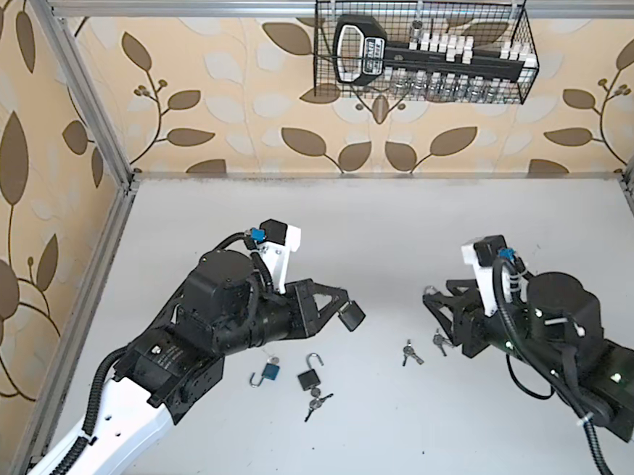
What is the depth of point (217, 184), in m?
1.227
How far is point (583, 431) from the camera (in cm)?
53.3
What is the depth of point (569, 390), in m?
0.541
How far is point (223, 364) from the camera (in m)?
0.549
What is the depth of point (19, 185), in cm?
90.3
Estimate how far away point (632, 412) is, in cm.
51.0
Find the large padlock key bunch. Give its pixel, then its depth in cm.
(316, 400), 89.2 cm
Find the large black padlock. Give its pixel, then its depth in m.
(307, 380), 0.916 m
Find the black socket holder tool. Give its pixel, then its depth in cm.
(363, 52), 85.7 cm
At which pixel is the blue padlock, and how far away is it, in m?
(270, 371), 0.929 m
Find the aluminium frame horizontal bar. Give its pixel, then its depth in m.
(62, 5), 0.929 m
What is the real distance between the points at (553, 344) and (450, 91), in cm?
48.6
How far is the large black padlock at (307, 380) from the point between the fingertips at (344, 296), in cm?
27.8
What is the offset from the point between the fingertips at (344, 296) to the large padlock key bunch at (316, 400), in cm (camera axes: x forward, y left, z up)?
18.6, 4.8, -19.8
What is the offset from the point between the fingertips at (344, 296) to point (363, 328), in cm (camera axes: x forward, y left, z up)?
-0.2, -2.4, -4.3
